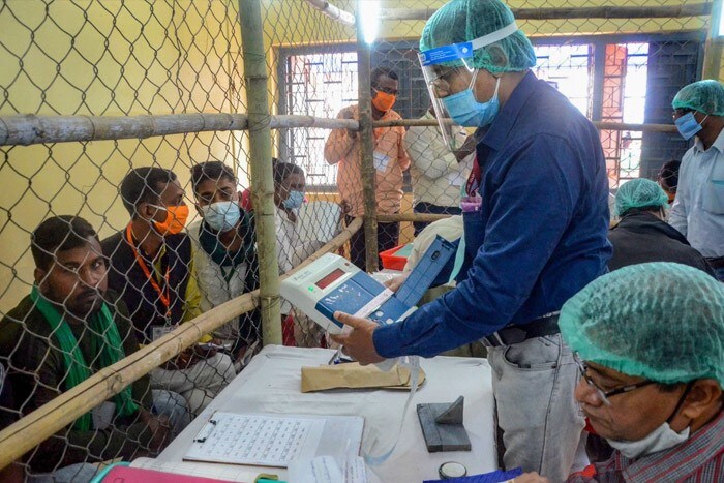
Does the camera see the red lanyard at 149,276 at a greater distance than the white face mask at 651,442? yes
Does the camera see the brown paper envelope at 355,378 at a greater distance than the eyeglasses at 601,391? yes
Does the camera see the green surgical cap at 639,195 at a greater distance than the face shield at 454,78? yes
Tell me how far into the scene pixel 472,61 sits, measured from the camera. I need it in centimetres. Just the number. 181.3
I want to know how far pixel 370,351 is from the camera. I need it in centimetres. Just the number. 184.6
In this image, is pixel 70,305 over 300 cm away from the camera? no
